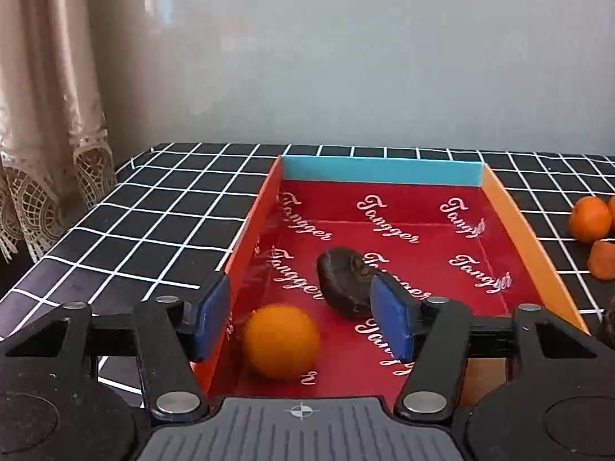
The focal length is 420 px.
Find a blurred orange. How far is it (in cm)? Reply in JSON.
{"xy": [282, 340], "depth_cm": 18.7}
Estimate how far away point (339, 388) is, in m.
0.20
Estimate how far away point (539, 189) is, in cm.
39.5
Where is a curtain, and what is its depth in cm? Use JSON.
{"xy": [38, 72], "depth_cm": 47.2}
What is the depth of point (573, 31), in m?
0.44
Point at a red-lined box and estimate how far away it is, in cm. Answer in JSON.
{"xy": [381, 171], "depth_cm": 33.0}
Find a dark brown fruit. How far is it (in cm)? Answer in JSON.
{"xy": [348, 287], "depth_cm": 23.4}
